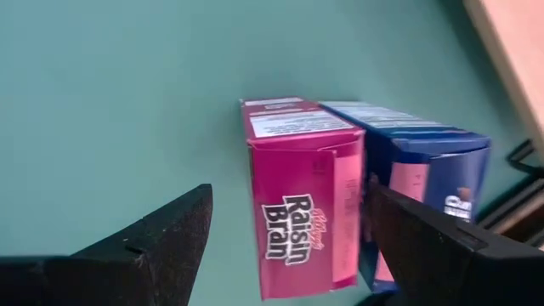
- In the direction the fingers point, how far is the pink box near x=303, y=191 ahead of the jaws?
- 0.7 cm
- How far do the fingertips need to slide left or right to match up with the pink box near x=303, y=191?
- right: 0.3 cm
